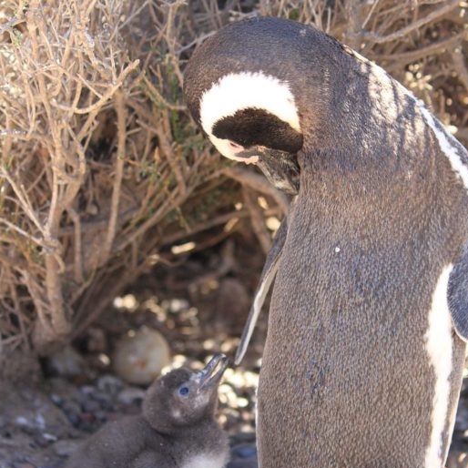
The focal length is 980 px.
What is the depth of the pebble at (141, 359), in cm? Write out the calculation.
Opposite edges: (142, 326), (142, 386)
Real size ≈ 26.2 cm
Apparent size = 386 - 326 = 60 px
Depth = focal length × real size / apparent size = 980 × 26.2 / 60 = 427.9 cm
